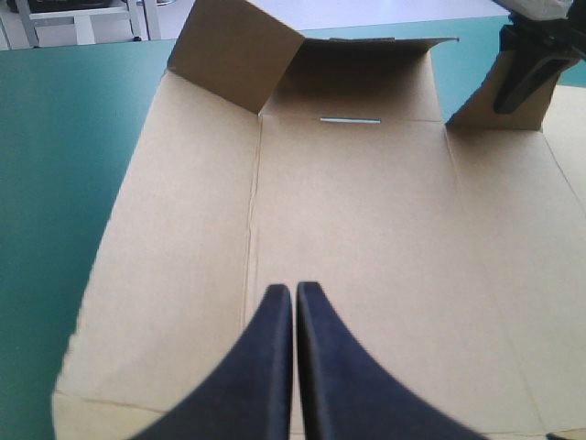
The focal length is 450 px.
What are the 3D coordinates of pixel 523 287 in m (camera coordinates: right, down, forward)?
(0.147, 0.057, 0.287)

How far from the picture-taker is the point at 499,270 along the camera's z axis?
29.6cm

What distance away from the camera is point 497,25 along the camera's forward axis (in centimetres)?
83.3

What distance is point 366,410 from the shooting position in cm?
6.4

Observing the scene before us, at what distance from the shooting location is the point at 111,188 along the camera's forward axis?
42.6 centimetres

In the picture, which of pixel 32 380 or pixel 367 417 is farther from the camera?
pixel 32 380

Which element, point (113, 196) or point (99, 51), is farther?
point (99, 51)

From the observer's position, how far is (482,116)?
381 millimetres

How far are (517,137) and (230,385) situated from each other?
1.264 feet

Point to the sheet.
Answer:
[366, 230]

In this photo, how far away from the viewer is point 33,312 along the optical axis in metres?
0.316

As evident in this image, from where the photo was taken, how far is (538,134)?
391 mm

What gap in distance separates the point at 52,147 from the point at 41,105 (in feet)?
0.326

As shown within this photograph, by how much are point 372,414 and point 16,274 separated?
35.4 centimetres

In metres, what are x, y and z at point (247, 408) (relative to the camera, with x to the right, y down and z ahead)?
(-0.006, 0.030, 0.066)

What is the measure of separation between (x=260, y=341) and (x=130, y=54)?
26.48 inches

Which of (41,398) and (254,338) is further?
(41,398)

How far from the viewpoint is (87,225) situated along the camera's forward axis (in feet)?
1.263
